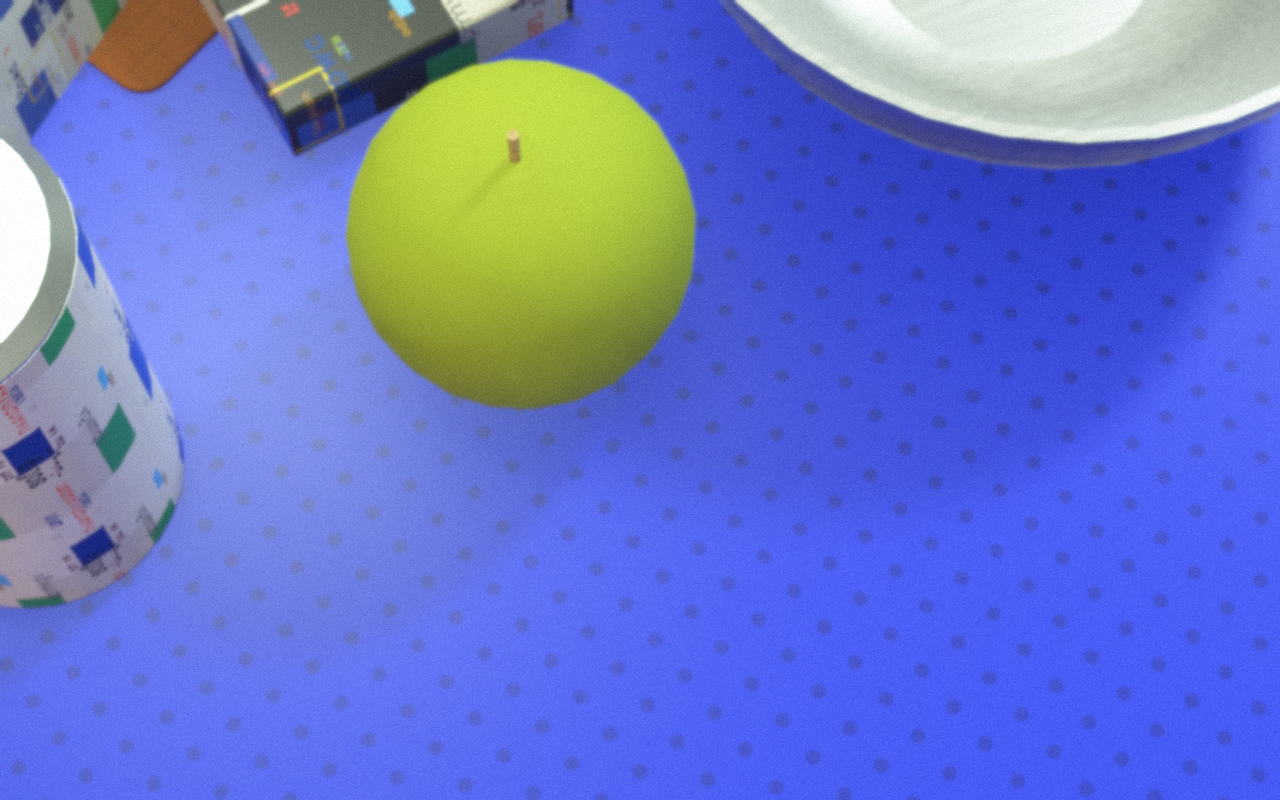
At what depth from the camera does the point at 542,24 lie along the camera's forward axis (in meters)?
0.568

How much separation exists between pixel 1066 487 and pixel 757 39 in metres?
0.127

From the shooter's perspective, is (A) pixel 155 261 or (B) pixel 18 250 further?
(A) pixel 155 261

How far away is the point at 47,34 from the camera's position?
1.780 ft

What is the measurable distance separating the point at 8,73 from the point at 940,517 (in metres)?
0.244

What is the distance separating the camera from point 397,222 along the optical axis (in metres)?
0.482

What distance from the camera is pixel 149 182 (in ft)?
1.827

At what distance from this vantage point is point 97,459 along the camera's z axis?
462mm

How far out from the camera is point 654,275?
19.24 inches

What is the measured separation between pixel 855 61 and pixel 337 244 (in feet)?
0.445

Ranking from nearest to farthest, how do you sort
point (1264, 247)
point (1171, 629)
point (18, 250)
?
point (18, 250)
point (1171, 629)
point (1264, 247)

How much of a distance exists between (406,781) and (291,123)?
0.161 m

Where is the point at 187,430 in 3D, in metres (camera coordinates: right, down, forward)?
(-0.107, 0.007, 0.532)

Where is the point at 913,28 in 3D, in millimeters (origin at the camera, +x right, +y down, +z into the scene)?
(69, -94, 571)

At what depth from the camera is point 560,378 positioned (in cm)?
49.2

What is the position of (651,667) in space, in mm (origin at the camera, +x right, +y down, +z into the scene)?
(3, 61, 511)

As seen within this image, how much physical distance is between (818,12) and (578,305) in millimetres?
129

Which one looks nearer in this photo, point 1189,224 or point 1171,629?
point 1171,629

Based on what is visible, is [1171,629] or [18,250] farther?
[1171,629]

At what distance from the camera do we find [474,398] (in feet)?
1.652

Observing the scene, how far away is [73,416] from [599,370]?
116 millimetres

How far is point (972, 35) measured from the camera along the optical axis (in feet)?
1.872

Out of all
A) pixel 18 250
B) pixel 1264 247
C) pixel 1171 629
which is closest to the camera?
pixel 18 250
